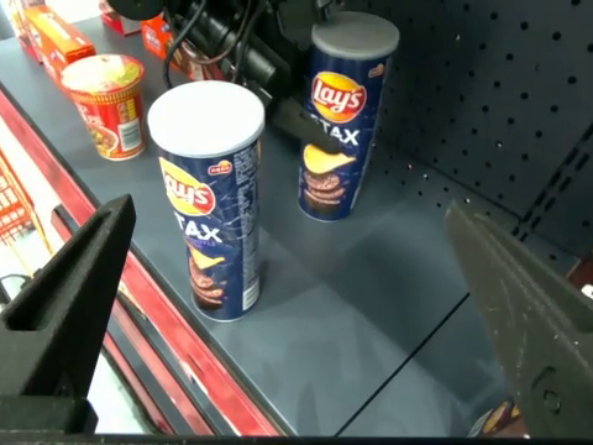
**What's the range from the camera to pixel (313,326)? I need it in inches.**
14.6in

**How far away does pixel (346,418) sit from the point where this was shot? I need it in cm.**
32.2cm

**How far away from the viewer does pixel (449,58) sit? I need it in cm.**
40.2cm

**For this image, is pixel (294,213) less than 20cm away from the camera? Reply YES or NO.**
NO

